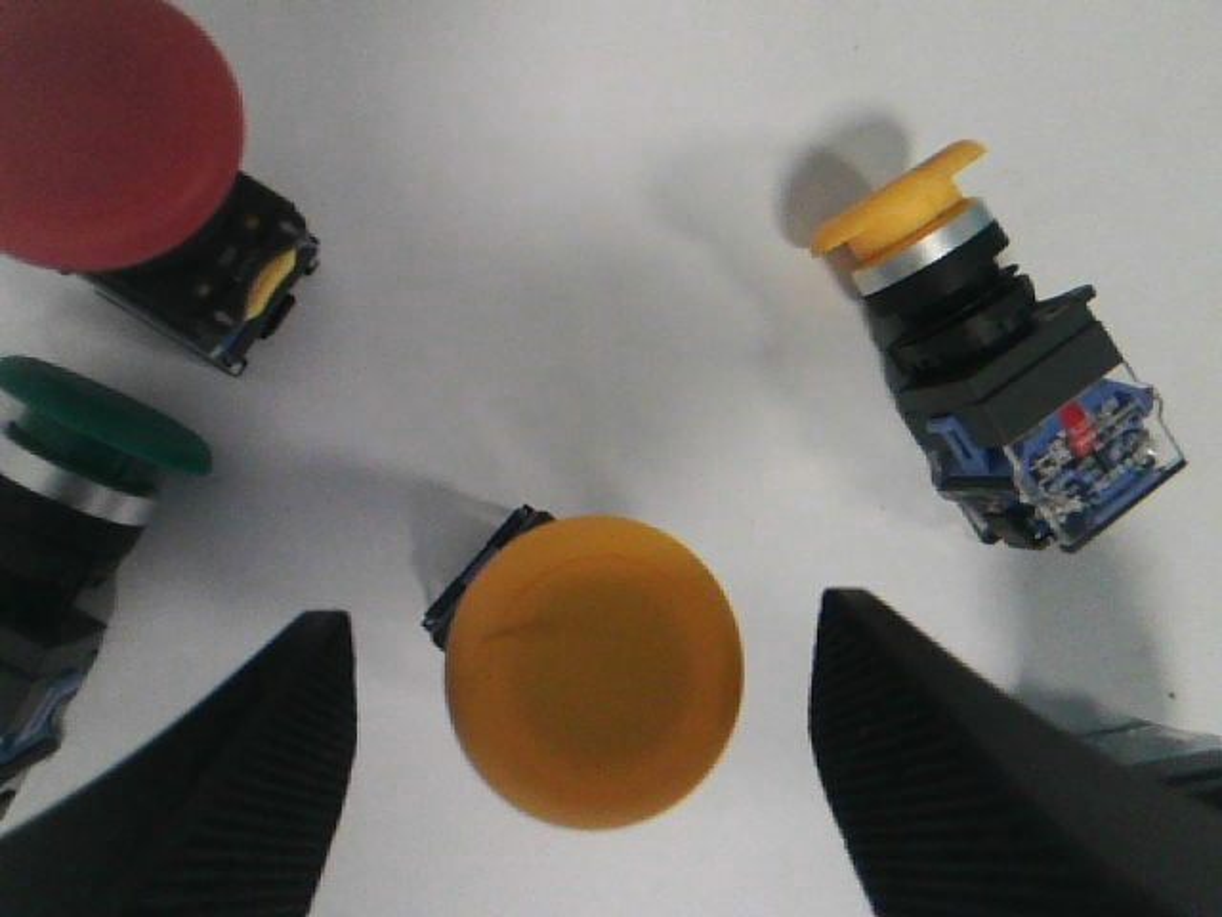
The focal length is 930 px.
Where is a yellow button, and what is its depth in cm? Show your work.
Position in the image: (592, 650)
Endpoints: (594, 516), (594, 826)
Size in pixels = 826 - 516 = 310 px
True size ~ 3.9 cm
Depth = focal length * true size / size in pixels = 930 * 3.9 / 310 = 11.7 cm
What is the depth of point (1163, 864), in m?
0.063
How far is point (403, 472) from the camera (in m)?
0.195
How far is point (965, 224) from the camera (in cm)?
18.3
